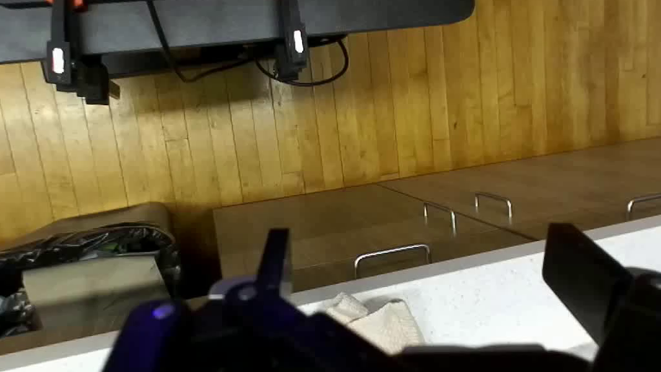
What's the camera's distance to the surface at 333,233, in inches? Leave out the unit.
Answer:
32.9
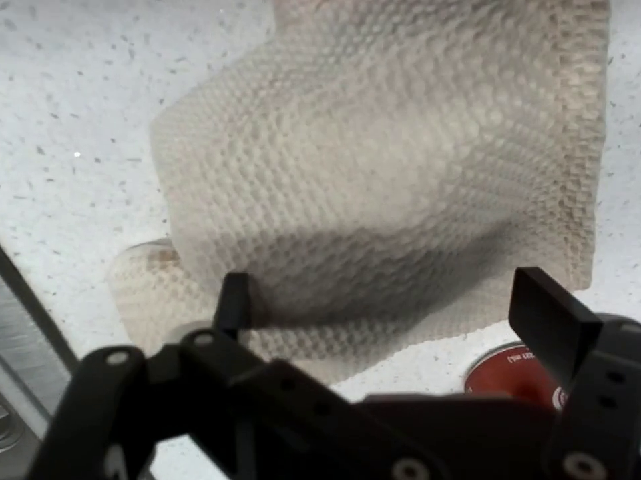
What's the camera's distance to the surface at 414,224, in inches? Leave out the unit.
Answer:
6.1
